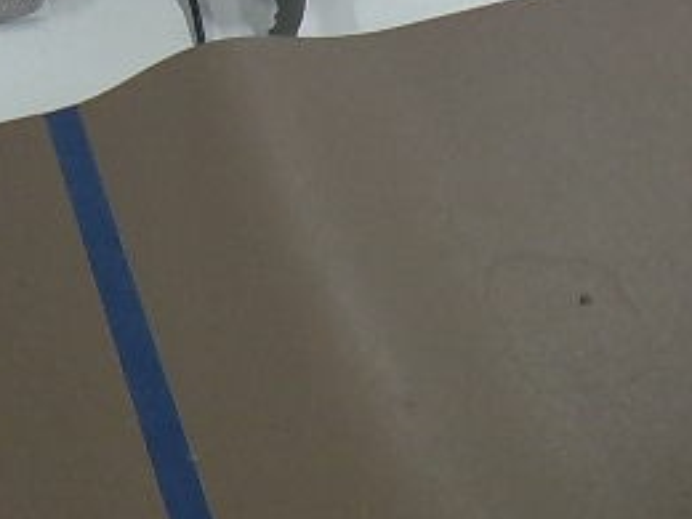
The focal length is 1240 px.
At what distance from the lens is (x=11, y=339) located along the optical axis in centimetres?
33.4

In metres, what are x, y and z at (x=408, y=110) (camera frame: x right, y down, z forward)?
(0.019, -0.045, 0.384)

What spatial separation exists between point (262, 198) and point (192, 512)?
10.0 cm

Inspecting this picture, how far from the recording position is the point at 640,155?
0.374 metres

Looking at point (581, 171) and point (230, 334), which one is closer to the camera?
point (230, 334)

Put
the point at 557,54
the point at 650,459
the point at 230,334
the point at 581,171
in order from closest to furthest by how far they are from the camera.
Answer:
the point at 650,459
the point at 230,334
the point at 581,171
the point at 557,54

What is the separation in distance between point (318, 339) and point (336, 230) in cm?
3.8

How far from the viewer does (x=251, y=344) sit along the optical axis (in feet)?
1.091

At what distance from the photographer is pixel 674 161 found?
372 millimetres

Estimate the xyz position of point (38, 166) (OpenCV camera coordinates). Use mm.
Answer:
(-90, -27, 370)

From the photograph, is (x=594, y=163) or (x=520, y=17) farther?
(x=520, y=17)

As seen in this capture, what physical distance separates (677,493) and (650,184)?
4.00 inches

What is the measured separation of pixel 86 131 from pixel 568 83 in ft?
0.486

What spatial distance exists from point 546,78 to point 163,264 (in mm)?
135

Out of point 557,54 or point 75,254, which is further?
point 557,54

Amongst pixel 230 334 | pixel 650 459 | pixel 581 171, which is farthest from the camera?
pixel 581 171

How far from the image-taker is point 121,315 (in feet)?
1.110

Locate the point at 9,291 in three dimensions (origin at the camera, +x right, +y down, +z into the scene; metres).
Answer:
(-0.092, 0.009, 0.344)

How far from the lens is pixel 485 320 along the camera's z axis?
1.107ft

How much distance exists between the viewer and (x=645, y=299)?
34.2cm

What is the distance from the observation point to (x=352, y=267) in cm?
34.8

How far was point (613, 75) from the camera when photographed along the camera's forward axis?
1.291 feet

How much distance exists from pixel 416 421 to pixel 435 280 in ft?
0.150
